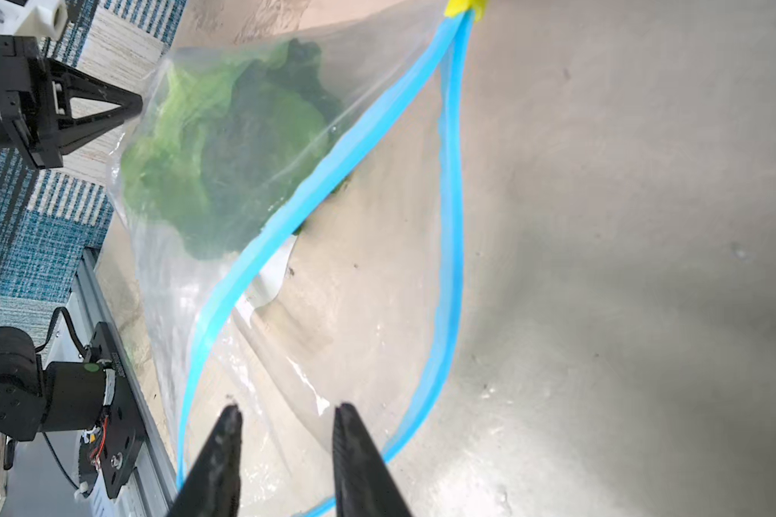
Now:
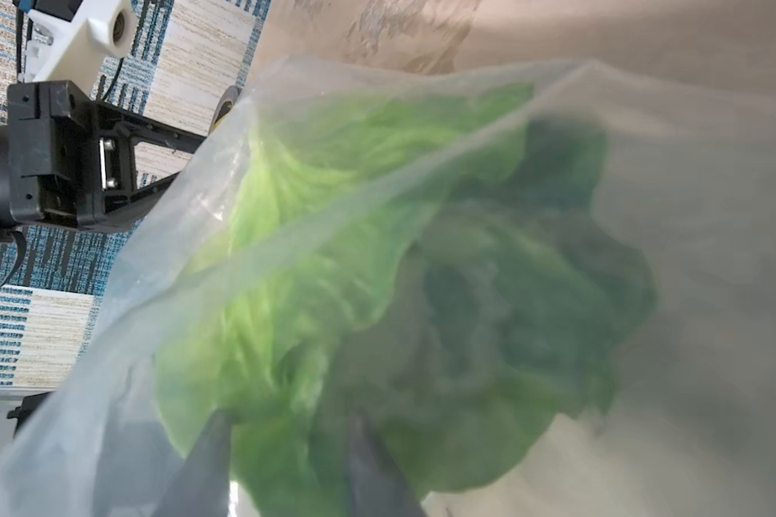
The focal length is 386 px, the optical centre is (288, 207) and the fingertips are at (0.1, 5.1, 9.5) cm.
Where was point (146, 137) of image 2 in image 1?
[81, 90]
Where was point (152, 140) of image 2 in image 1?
[86, 92]
